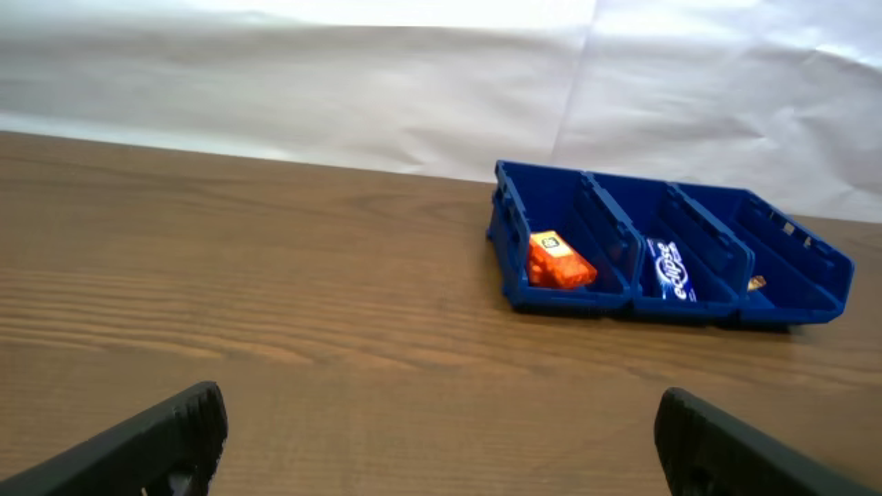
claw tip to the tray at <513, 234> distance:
31.5 centimeters
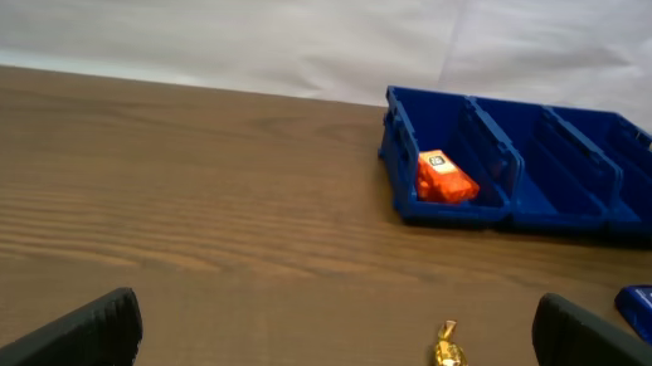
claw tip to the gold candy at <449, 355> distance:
20.9 centimeters
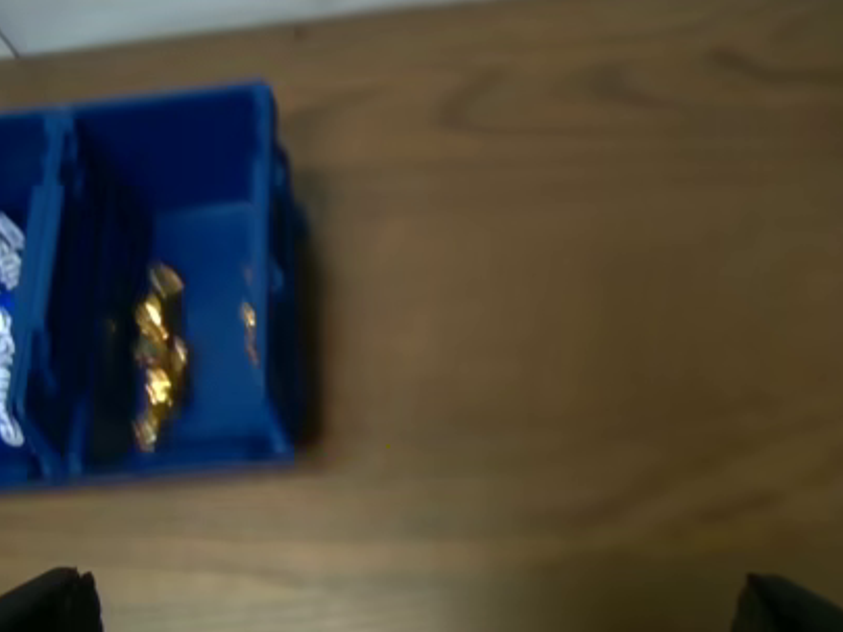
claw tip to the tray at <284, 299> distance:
21.5 centimeters
